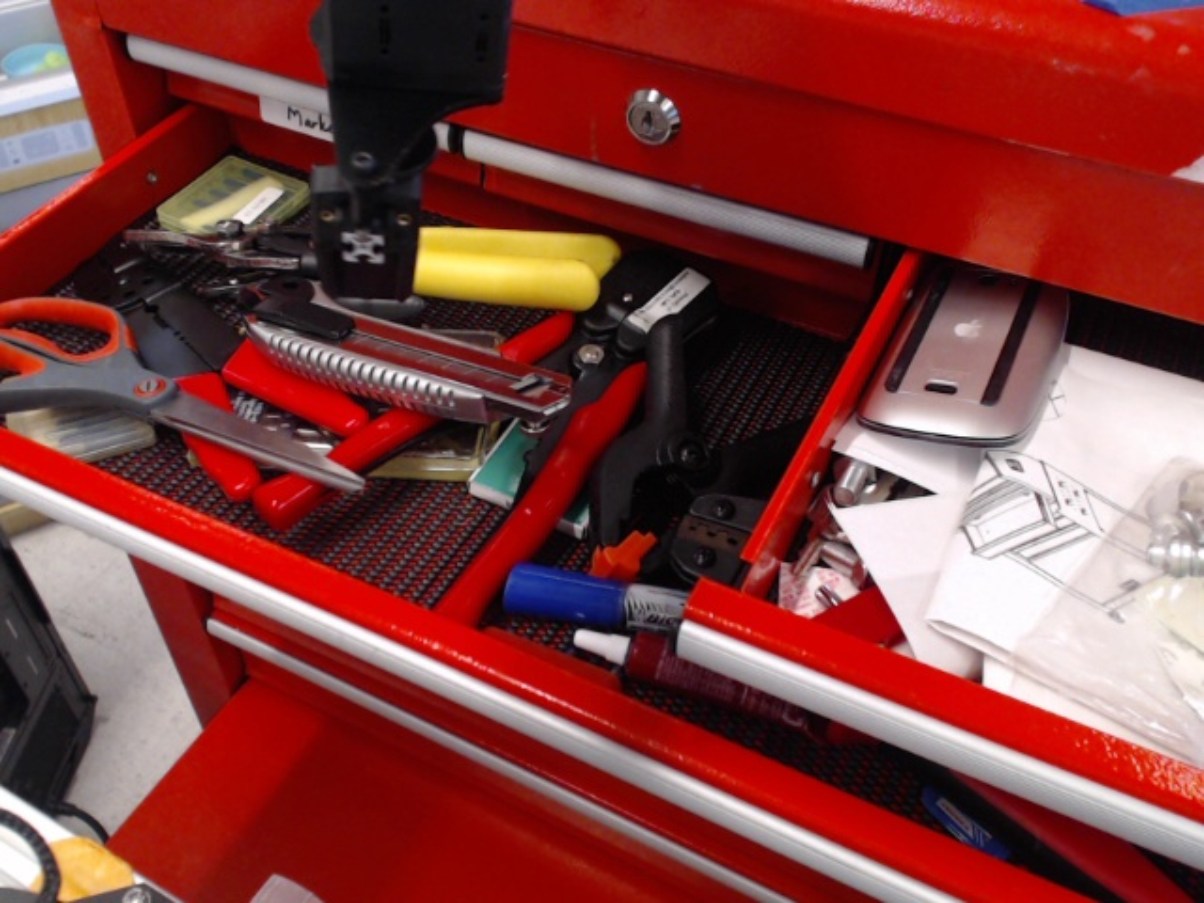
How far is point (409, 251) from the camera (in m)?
0.307
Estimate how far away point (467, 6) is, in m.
0.276
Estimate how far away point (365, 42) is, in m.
0.283
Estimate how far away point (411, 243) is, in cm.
30.5
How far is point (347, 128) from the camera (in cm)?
28.3
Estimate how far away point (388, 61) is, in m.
0.288
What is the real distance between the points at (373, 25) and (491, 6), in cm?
2.9
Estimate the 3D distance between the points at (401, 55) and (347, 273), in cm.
6.7
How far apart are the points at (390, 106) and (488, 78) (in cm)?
2.6
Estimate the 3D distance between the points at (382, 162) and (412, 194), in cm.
1.7
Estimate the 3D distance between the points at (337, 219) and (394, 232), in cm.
1.5
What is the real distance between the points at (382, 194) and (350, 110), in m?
0.022
